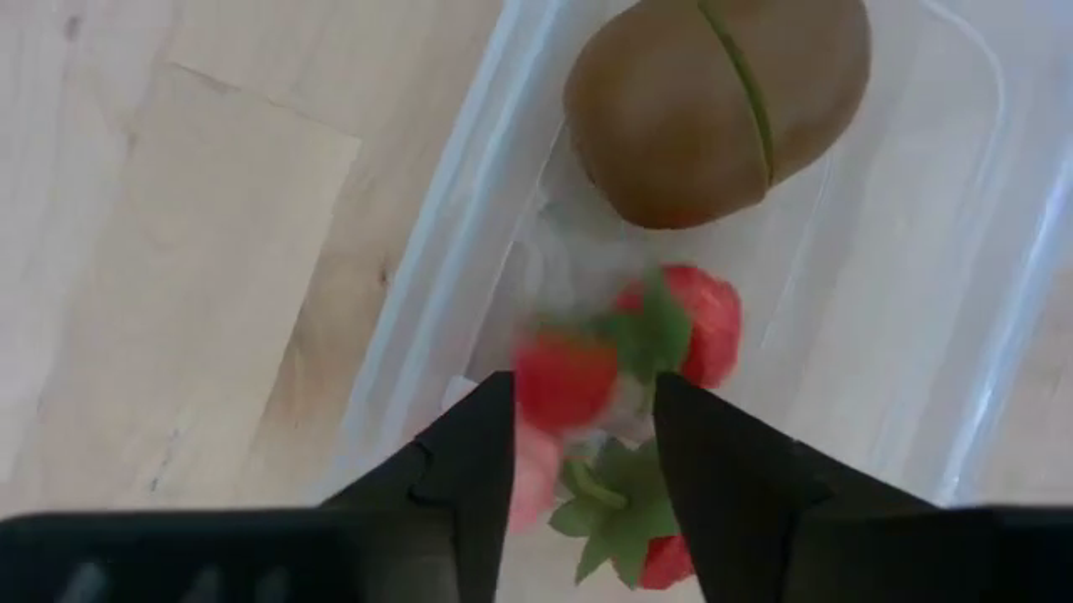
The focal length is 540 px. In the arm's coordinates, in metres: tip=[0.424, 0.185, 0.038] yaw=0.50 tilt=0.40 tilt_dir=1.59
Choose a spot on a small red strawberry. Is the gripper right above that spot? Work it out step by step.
Small red strawberry: pixel (565, 381)
Where the gripper would land: (578, 394)
Offset right in the image ~ -0.003 m
Offset up in the image ~ 0.003 m
Image right, in the arm's axes = (cos(yaw), sin(yaw)) = (cos(0.50), sin(0.50)) = (0.878, 0.479)
Image up, in the arm's axes = (-sin(yaw), cos(yaw)) = (-0.479, 0.878)
Move = offset right * image right + offset up * image up = -0.003 * (0.878, 0.479) + 0.003 * (-0.479, 0.878) = (-0.004, 0.001) m
Goal = tip + move = (0.424, 0.185) + (-0.004, 0.001) = (0.420, 0.186) m
Length of the move = sqrt((-0.004)**2 + 0.001**2) = 0.004 m
Lined up (within 0.02 m)? 0.004 < 0.02, so yes
